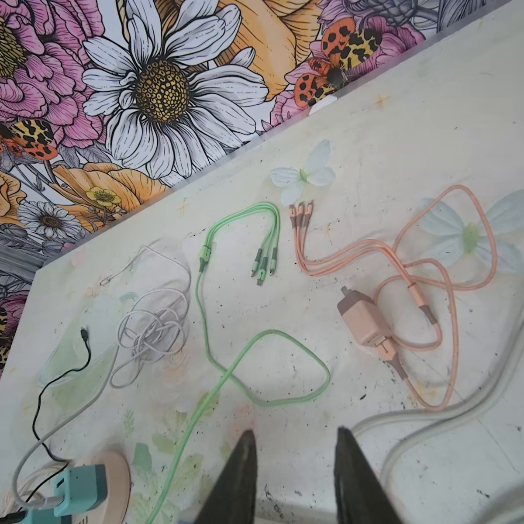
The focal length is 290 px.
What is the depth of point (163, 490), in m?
0.36
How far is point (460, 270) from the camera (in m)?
0.29
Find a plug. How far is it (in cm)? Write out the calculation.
Location: (360, 311)
Opposite edges: (346, 325), (377, 306)
Span in pixels = sqrt((377 - 346)^2 + (325 - 306)^2) = 36 px
Real span: about 3.5 cm
Distance from the camera = focal length * real span / span in pixels = 290 * 3.5 / 36 = 28.2 cm
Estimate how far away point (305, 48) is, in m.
0.45
